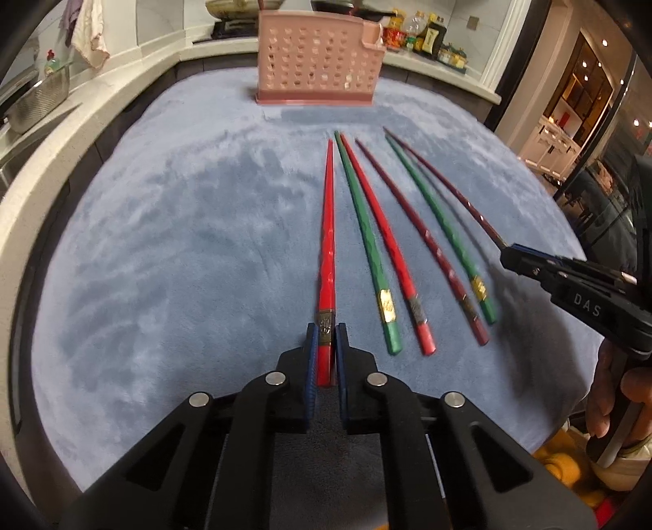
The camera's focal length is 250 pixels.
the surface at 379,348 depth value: 140 mm.
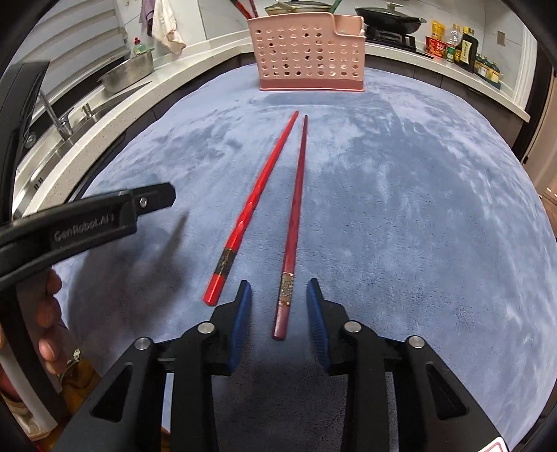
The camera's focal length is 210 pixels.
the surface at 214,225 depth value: 160 mm.
